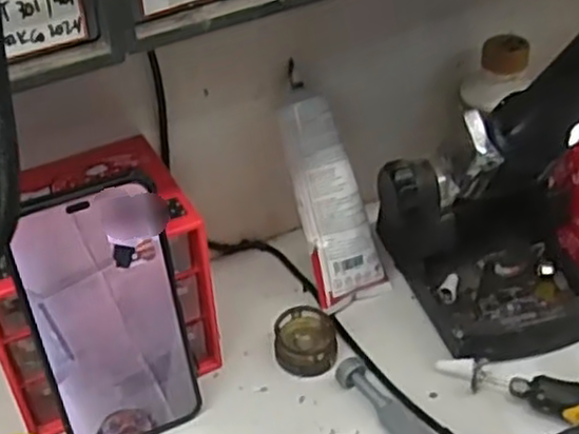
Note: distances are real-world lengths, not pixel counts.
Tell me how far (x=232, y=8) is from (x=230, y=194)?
22.9 cm

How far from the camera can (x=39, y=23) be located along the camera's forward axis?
0.289 m

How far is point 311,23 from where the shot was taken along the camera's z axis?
490 mm

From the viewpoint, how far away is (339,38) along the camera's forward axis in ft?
1.658

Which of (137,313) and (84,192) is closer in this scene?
(84,192)

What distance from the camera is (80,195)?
353 millimetres

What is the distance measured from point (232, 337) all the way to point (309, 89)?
0.170 m

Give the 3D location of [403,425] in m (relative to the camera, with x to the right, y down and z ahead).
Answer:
(0.062, 0.115, 0.431)

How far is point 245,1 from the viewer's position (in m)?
0.327

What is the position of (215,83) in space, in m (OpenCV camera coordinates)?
(-0.047, -0.085, 0.484)

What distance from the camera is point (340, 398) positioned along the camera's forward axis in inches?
17.91

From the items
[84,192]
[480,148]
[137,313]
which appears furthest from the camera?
[480,148]

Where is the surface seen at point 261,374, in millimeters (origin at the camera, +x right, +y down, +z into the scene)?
(-18, 97, 473)

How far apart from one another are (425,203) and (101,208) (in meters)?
0.204

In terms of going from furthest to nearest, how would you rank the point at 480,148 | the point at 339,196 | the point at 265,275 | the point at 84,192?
the point at 265,275
the point at 339,196
the point at 480,148
the point at 84,192

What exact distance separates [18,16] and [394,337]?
0.311 m

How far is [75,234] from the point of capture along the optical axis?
0.362 metres

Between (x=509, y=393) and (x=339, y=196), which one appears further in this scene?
(x=339, y=196)

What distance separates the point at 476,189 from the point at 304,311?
0.129 m

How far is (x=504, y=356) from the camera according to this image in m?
0.469

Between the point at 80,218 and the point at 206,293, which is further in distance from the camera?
the point at 206,293

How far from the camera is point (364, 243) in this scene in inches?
19.85

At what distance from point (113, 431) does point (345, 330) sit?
6.33 inches
